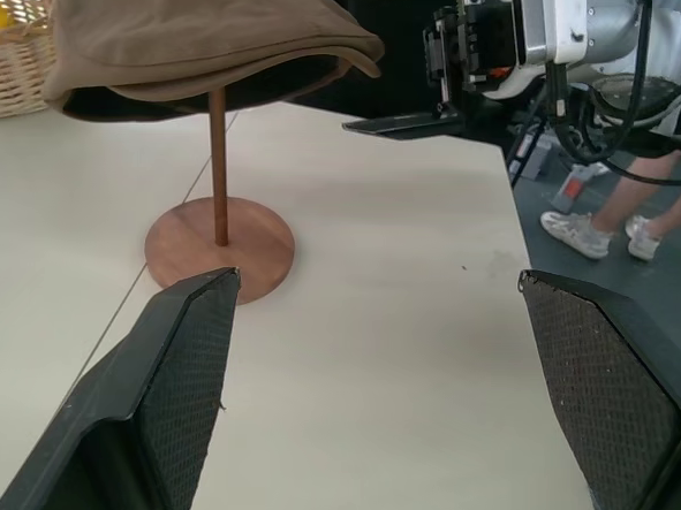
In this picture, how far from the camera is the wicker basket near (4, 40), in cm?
45.2

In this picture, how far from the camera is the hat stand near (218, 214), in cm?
38.5

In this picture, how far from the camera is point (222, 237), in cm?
40.8

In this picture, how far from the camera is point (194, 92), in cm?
25.9

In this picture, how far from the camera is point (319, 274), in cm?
42.7

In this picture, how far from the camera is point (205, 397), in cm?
8.1

